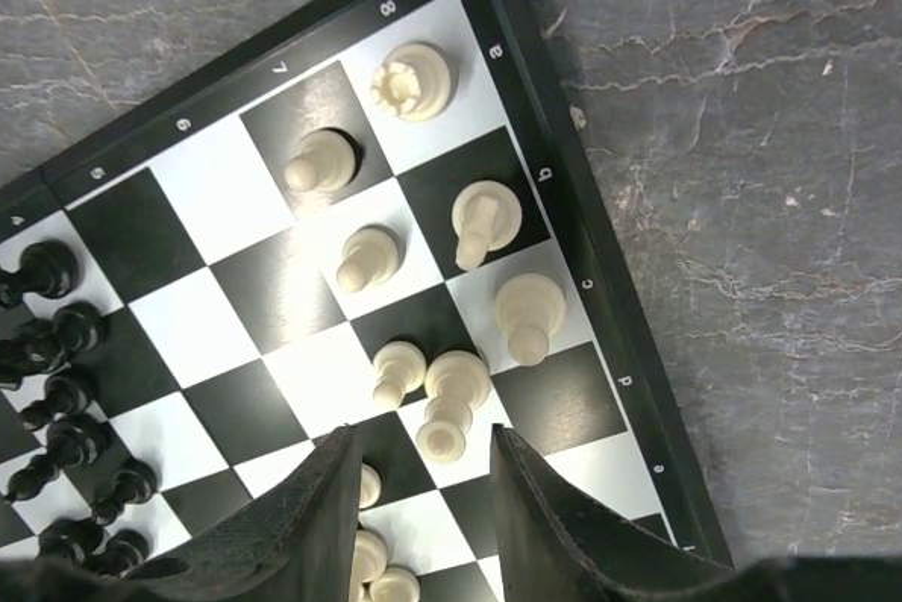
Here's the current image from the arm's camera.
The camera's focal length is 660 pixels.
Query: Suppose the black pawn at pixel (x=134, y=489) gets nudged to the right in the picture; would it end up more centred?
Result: yes
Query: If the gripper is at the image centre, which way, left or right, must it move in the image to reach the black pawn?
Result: left
